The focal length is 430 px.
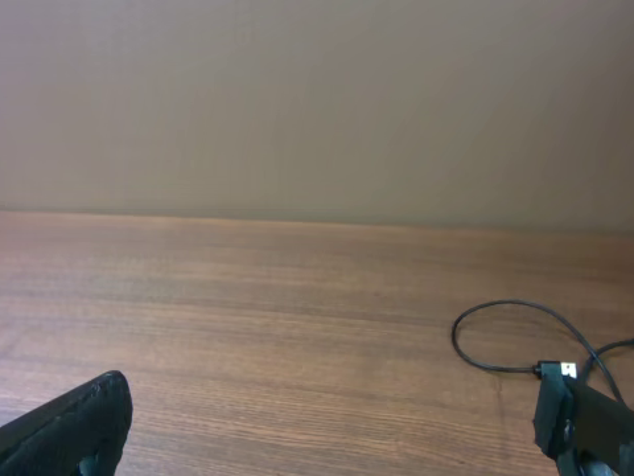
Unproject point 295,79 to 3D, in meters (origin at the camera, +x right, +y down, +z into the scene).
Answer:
(-0.028, -0.210, 0.570)

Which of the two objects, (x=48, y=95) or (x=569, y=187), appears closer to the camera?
(x=569, y=187)

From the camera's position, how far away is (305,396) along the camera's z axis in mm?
339

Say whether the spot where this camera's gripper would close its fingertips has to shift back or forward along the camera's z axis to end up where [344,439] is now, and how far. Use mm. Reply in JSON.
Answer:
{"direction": "forward", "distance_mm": 205}

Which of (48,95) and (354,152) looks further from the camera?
(48,95)

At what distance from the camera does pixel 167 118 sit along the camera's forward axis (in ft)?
2.067

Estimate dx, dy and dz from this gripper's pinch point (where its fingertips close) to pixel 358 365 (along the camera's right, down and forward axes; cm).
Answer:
(3.1, 7.5, 27.2)

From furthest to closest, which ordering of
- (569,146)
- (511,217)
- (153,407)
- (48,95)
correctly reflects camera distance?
(48,95) > (511,217) > (569,146) > (153,407)

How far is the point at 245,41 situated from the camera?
1.842ft

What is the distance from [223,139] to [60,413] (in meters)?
0.587

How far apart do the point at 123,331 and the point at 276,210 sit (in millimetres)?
298

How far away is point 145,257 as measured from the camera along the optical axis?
56.9 centimetres

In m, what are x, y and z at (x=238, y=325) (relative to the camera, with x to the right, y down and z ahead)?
(-0.076, 0.086, 0.425)

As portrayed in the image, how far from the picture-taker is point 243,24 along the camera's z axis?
55.2 cm

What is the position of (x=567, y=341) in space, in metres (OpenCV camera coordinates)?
(0.229, 0.095, 0.377)

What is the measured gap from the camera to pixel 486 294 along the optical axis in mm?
453

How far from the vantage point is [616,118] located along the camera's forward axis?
0.512 metres

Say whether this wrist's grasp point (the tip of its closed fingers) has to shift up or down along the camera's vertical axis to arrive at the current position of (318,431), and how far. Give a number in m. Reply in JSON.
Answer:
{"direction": "down", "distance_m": 0.104}

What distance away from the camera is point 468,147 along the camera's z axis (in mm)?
565

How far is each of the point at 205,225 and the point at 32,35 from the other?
0.351 meters

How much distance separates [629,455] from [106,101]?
712 millimetres

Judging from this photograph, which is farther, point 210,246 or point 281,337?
point 210,246

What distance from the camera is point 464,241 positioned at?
571 millimetres

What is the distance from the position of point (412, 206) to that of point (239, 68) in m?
0.306

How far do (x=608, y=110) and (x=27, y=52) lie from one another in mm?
790

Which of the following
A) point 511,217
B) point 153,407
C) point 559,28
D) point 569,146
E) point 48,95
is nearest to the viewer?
point 153,407

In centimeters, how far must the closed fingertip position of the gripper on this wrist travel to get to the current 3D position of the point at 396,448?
23.0
